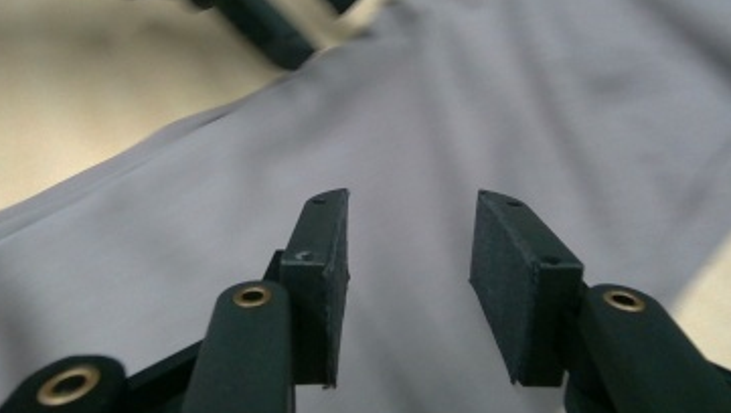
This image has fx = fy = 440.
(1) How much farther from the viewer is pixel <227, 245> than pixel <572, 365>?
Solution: about 10.0cm
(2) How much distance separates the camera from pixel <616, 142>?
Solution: about 19.6cm
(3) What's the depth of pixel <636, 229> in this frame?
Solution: about 17.1cm
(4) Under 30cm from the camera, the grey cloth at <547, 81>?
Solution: yep
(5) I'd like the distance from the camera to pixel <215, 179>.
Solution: about 18.9cm
